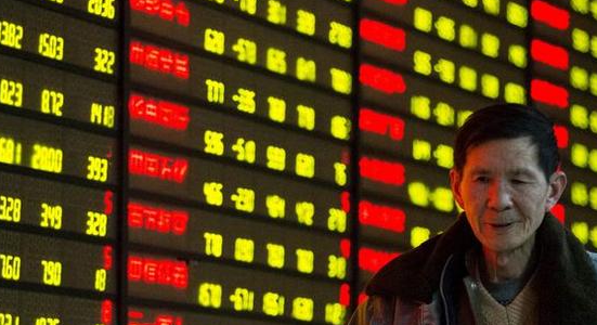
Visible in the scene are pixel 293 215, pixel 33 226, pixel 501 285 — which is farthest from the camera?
pixel 293 215

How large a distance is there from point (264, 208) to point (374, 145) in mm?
855

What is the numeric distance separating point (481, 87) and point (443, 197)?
704 millimetres

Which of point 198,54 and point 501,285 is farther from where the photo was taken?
point 198,54

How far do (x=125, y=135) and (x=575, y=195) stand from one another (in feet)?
11.1

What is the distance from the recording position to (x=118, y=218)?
22.3 feet

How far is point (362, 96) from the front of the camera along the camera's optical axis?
8123 millimetres

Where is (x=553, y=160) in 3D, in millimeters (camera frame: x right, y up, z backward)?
(406, 3, -2879)

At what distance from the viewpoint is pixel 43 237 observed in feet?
21.4

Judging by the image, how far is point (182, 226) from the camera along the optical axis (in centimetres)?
709

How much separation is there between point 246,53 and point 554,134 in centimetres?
465

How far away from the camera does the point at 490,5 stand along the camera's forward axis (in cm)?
913

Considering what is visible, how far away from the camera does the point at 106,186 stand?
6.78 metres

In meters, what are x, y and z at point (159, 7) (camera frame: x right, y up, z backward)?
(-0.54, 0.61, -7.10)

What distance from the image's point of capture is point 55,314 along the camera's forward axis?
6551 mm

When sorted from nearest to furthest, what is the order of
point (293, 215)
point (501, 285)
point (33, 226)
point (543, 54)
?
1. point (501, 285)
2. point (33, 226)
3. point (293, 215)
4. point (543, 54)

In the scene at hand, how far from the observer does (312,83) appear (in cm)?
784

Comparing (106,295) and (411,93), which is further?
(411,93)

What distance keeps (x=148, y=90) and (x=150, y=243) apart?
589mm

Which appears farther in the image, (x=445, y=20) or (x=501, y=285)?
(x=445, y=20)

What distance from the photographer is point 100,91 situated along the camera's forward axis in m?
6.79

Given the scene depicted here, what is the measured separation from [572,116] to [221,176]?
9.44ft

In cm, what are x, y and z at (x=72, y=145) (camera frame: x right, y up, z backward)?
(-83, 6, -664)
